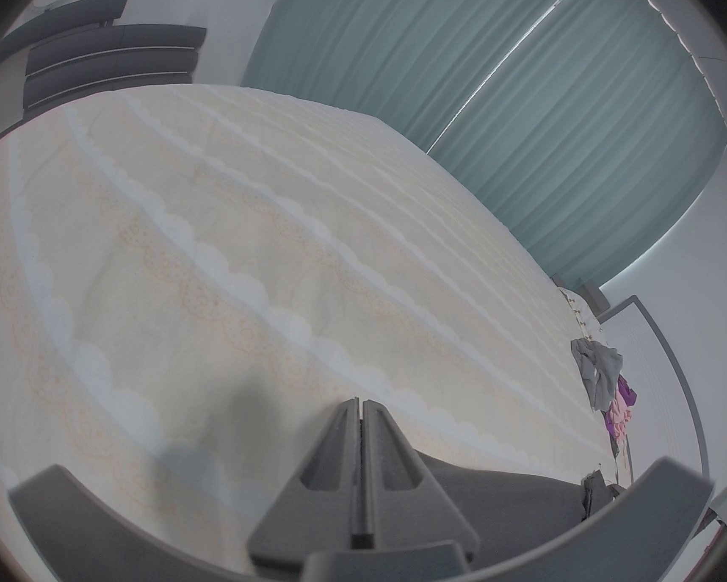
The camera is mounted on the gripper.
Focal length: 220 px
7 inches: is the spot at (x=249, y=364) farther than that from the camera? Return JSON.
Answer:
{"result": false}
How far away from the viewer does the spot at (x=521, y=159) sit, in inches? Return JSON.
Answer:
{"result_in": 40.3}
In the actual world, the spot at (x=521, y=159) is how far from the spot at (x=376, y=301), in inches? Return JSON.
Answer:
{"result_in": 59.6}
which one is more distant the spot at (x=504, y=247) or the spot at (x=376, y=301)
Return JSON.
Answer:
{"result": "spot at (x=504, y=247)"}
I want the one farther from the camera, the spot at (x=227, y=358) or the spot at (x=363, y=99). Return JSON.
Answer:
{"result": "spot at (x=363, y=99)"}
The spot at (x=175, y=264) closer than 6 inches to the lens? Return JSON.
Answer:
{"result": true}
